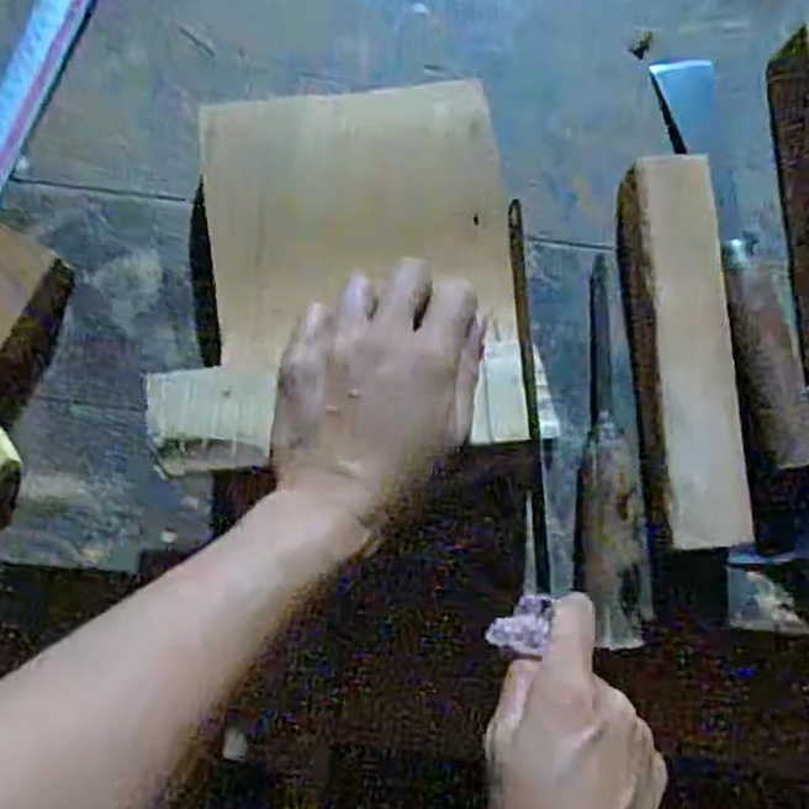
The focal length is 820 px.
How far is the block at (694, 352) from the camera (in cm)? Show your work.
Endpoints: (659, 154), (706, 549)
True span ≈ 22.6 cm
Apparent span = sqrt((706 - 659)^2 + (549 - 154)^2) = 398 px
Depth = focal length * true span / apparent span = 820 * 22.6 / 398 = 46.6 cm
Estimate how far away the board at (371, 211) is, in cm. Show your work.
Endpoints: (208, 237), (506, 205)
True span ≈ 16.1 cm
Apparent span = sqrt((506 - 208)^2 + (237 - 205)^2) = 300 px
Depth = focal length * true span / apparent span = 820 * 16.1 / 300 = 44.0 cm
